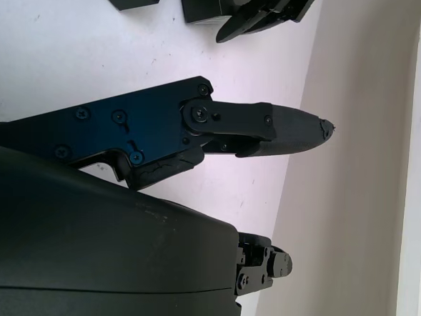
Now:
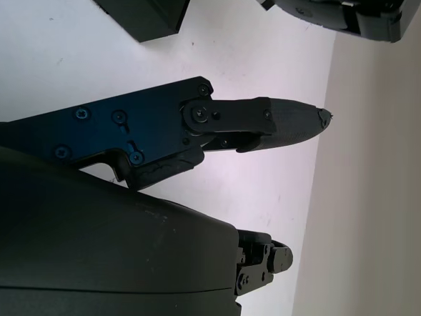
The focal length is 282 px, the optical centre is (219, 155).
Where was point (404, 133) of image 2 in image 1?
[374, 128]
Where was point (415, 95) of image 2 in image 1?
[387, 93]
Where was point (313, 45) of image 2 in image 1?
[295, 37]
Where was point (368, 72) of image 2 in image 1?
[345, 68]
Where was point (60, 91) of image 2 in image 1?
[34, 50]
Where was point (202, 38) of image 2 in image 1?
[184, 16]
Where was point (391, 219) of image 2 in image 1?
[357, 209]
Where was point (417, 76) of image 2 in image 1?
[390, 75]
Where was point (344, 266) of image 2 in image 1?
[311, 252]
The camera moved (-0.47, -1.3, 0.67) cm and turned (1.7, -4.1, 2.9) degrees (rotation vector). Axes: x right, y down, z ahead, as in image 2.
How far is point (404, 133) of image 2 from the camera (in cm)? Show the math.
Match in image 1: (374, 128)
Lens distortion: small
With the camera's turn undone = (374, 128) rotated by (-1.7, 4.1, -2.9) degrees = (399, 127)
Shift in y = 127 - 133 = -6 px, too small to triangulate
Estimated depth: about 56.2 cm
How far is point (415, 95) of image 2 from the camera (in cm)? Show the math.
Match in image 1: (387, 93)
Lens distortion: small
With the camera's turn undone = (387, 93) rotated by (-1.7, 4.1, -2.9) degrees = (411, 90)
Shift in y = 90 - 95 = -5 px, too small to triangulate
Estimated depth: about 56.4 cm
